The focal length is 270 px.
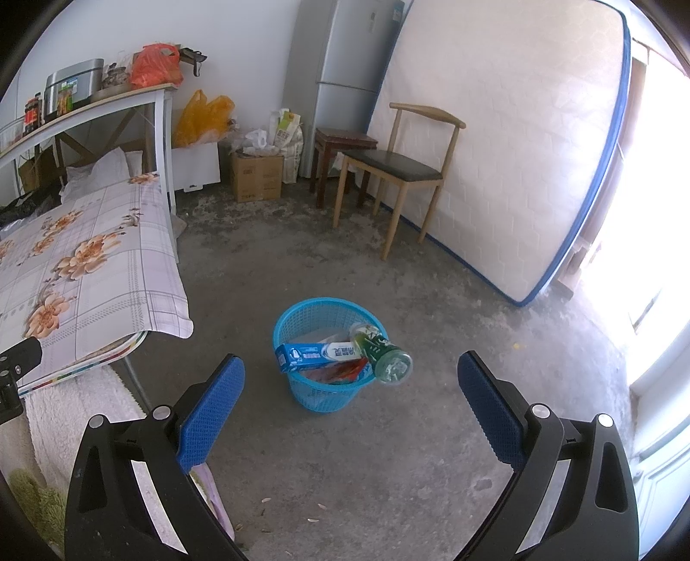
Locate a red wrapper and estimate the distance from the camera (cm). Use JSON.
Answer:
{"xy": [345, 373], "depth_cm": 54.7}

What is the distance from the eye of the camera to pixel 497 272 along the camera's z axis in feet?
3.883

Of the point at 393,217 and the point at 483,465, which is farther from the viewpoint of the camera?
the point at 393,217

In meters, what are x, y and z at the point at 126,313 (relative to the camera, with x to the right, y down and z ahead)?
(-0.227, 0.030, 0.196)

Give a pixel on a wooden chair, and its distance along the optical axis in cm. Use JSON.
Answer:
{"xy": [401, 168], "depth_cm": 102.7}

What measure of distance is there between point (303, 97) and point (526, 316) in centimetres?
194.0

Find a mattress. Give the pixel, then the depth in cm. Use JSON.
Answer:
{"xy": [509, 143], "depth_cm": 96.2}

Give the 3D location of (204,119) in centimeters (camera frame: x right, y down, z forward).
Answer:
(-95.8, -106.8, 129.5)

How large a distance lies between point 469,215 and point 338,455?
3.932ft

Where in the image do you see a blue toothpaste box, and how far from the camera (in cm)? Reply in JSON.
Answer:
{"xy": [311, 356], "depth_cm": 49.4}

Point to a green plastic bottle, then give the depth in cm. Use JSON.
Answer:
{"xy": [382, 356], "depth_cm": 44.8}

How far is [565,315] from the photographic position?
117.0 cm

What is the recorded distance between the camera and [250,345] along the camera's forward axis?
746 mm

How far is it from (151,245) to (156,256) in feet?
0.089

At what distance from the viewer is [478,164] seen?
1.118 m

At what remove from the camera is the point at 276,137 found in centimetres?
161.7

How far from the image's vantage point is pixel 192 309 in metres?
0.793

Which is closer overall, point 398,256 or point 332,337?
point 332,337

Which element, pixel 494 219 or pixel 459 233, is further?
pixel 459 233

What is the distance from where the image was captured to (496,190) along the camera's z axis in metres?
1.085

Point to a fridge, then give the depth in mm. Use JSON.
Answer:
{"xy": [345, 65], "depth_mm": 1326}

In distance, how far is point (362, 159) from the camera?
1078 mm

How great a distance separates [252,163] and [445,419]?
4.911 feet
